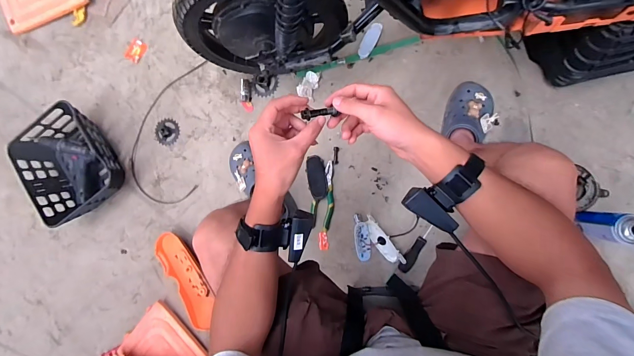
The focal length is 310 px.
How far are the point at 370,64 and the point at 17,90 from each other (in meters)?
1.24

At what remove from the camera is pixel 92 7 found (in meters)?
1.04

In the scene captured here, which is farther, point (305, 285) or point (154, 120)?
point (154, 120)

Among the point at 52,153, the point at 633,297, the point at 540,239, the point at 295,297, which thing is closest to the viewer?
the point at 540,239

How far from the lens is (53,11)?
1.05 m

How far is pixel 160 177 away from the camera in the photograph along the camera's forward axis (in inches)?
39.05

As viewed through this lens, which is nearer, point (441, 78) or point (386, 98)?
point (386, 98)

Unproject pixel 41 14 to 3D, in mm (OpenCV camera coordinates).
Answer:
(-946, -561, 1061)

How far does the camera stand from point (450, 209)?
1.268ft

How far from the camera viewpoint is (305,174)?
895 mm

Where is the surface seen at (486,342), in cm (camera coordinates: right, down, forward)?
(23.5, 22.8, 42.7)

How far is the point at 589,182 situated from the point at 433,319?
58.3 centimetres

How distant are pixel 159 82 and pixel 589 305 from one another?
1.14 metres

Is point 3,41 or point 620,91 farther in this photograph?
point 3,41

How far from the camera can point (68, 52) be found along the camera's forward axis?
1.06 metres

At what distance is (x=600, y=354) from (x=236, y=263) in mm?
372

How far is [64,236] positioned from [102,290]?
8.85 inches

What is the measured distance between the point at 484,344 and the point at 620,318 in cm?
19.2

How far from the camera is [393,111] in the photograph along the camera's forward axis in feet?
1.21

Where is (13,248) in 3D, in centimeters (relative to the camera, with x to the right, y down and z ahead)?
(-105.5, 24.6, 107.4)

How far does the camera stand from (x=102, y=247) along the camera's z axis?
3.294ft

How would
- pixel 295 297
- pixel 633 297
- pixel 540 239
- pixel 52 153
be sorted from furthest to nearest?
pixel 52 153, pixel 633 297, pixel 295 297, pixel 540 239

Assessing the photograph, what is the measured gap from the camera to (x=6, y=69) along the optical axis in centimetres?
110.7
